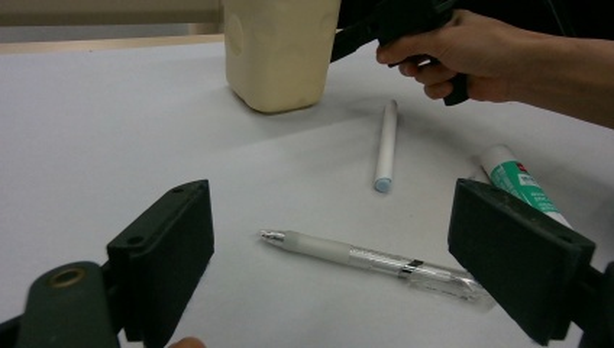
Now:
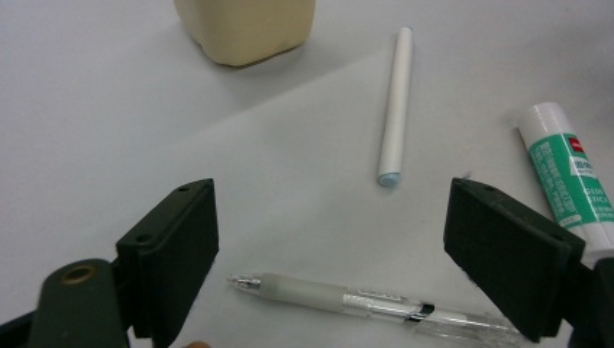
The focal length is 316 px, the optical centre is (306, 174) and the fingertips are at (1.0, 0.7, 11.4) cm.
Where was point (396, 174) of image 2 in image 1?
[389, 181]
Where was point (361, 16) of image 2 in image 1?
[358, 94]
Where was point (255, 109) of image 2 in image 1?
[279, 139]
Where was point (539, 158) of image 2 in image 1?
[497, 179]
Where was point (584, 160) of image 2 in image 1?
[528, 176]
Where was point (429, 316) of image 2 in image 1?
[418, 269]
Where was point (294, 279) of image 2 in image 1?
[311, 236]
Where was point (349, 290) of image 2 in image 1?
[354, 247]
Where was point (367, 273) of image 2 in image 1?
[368, 243]
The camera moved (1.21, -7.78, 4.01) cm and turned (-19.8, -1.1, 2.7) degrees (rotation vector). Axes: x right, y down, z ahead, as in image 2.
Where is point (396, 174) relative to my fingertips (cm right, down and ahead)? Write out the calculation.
Match in image 1: (389, 181)
Lens distortion: small
With the camera's turn undone = (389, 181) rotated by (19.8, 1.1, -2.7) degrees = (398, 63)
Parallax in y = 63 - 174 = -111 px
Pixels from centre = 63 - 174 = -111 px
Depth = (focal length * move down - pixels from centre * move ahead) / parallax = (316 * (-7.78) - (-111) * 4.01) / (-111) = (-2458.48 - (-445.11)) / (-111) = -2013.37 / (-111) = 18.1 cm
Right of the camera = (x - centre x) * depth / focal length = (396 - 306) * 18.1 / 316 = 5.2 cm
Down from the camera = (y - centre y) * depth / focal length = (174 - 174) * 18.1 / 316 = 0.0 cm
Offset = (right, down, depth) - fingertips = (5.2, 0.0, 18.1) - (1.0, 0.7, 11.4) = (4.2, -0.7, 6.7) cm
If I closed now, would that point be between the fingertips? no
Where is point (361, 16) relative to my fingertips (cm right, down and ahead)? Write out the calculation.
Match in image 1: (358, 94)
Lens distortion: small
With the camera's turn undone = (358, 94) rotated by (19.8, 1.1, -2.7) degrees = (366, -43)
Parallax in y = -43 - 16 = -59 px
Pixels from centre = -43 - 174 = -217 px
Depth = (focal length * move down - pixels from centre * move ahead) / parallax = (316 * (-7.78) - (-217) * 4.01) / (-59) = (-2458.48 - (-870.17)) / (-59) = -1588.31 / (-59) = 26.9 cm
Right of the camera = (x - centre x) * depth / focal length = (361 - 306) * 26.9 / 316 = 4.7 cm
Down from the camera = (y - centre y) * depth / focal length = (16 - 174) * 26.9 / 316 = -13.4 cm
Offset = (right, down, depth) - fingertips = (4.7, -13.4, 26.9) - (1.0, 0.7, 11.4) = (3.7, -14.1, 15.5) cm
If I closed now, would that point be between the fingertips? no
